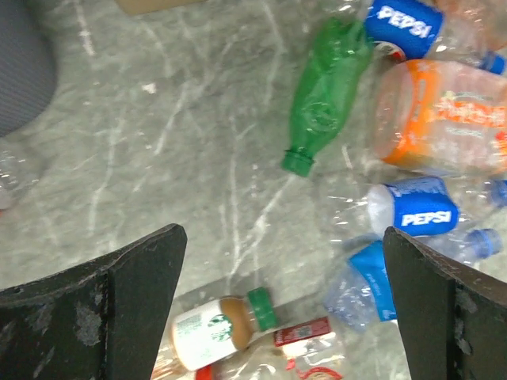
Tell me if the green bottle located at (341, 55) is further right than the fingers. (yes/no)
Yes
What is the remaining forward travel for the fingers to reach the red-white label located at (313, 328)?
About 1 inch.
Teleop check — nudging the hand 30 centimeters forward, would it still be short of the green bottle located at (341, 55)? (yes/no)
No
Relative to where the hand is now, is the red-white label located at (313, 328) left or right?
For the red-white label located at (313, 328), it's right.
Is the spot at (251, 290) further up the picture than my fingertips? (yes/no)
No.
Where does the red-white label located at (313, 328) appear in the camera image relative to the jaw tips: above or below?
The red-white label located at (313, 328) appears below the jaw tips in the camera image.
